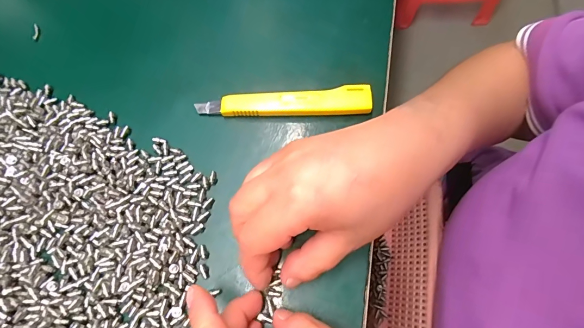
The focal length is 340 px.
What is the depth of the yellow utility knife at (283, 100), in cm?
25.7
